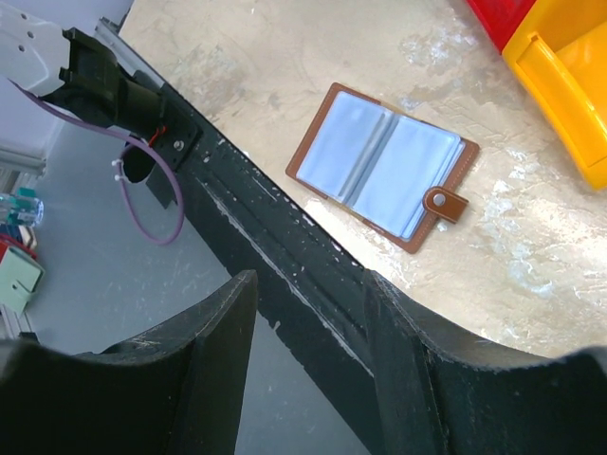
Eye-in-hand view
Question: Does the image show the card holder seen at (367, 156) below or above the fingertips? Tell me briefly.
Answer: In the image, the card holder seen at (367, 156) is above the fingertips.

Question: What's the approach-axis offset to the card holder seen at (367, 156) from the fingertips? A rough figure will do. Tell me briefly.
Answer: Estimated 7 inches.

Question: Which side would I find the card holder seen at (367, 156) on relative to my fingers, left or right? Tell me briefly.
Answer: The card holder seen at (367, 156)? right.

